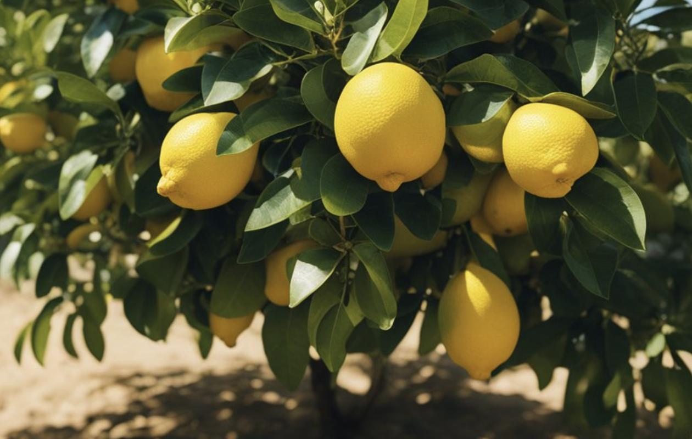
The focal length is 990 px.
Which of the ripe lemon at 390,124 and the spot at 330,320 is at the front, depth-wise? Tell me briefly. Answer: The nearer one is the ripe lemon at 390,124.
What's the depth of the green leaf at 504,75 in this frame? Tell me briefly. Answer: 26.5 inches, roughly.
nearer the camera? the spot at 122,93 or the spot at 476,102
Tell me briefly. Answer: The spot at 476,102 is nearer the lens.
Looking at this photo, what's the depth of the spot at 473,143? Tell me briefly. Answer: 27.5 inches.
